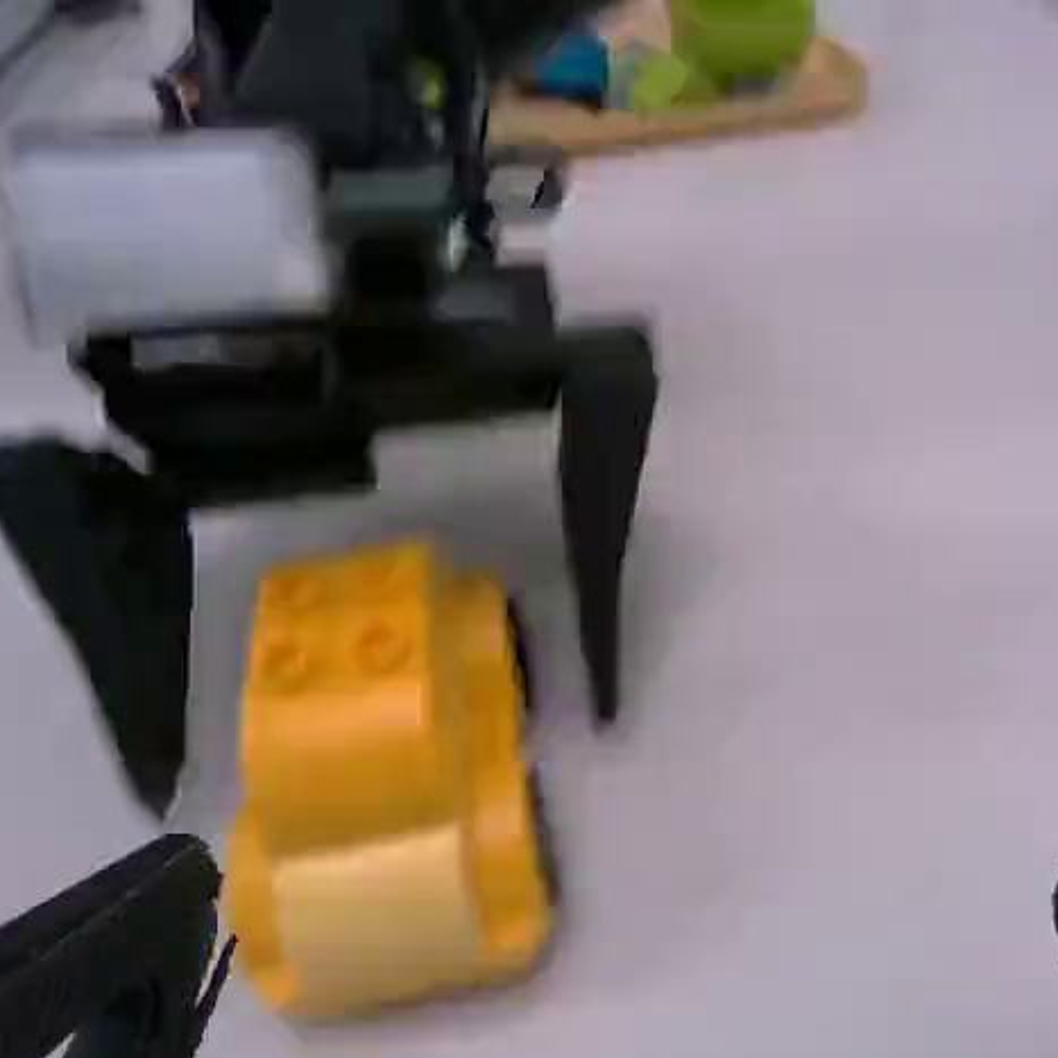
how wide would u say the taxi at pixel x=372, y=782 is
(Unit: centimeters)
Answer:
5.1 cm.
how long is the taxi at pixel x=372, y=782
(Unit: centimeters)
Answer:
8.6 cm.
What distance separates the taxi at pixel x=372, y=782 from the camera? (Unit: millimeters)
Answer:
150 mm.
